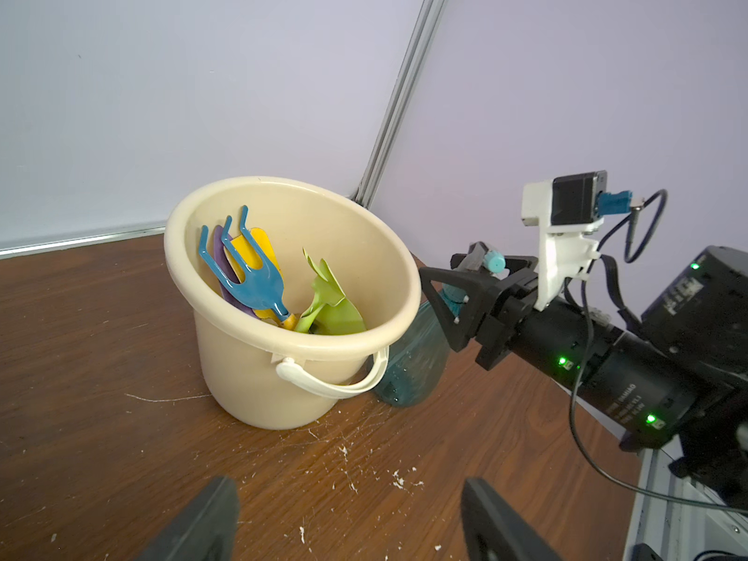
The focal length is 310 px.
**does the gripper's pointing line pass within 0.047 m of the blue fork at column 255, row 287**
no

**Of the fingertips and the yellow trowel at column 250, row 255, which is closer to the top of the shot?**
the yellow trowel at column 250, row 255

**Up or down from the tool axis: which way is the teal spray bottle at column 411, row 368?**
down

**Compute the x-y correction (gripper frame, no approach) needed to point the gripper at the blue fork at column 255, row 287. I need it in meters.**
0.087 m left, then 0.039 m down

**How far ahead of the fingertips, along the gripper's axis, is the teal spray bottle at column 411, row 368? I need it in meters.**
0.232 m

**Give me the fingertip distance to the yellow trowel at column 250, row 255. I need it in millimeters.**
257 mm

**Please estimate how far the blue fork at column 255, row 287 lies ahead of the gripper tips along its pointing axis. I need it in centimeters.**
21.8 cm

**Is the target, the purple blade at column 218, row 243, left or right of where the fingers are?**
left

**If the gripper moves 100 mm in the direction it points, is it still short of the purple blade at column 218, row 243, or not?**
yes

